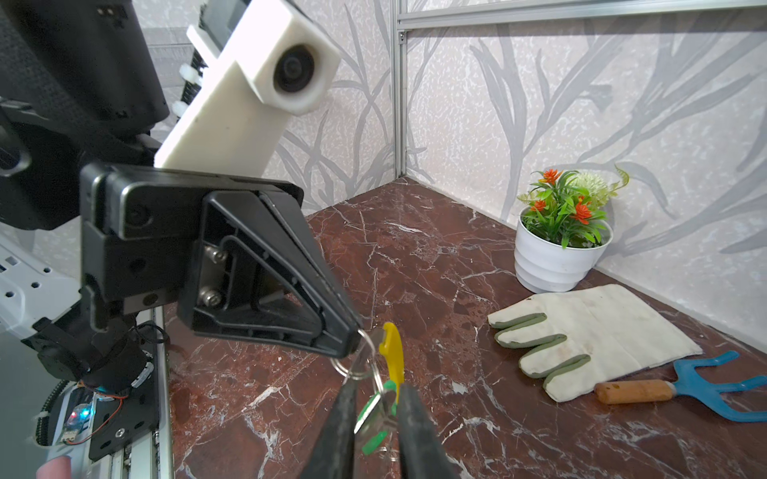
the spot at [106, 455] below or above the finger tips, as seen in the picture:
Below.
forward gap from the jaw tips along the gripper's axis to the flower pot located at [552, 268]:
29.7 cm.
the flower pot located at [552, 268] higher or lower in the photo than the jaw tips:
Higher.
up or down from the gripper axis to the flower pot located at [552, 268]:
Down.
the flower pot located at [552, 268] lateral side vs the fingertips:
Right.
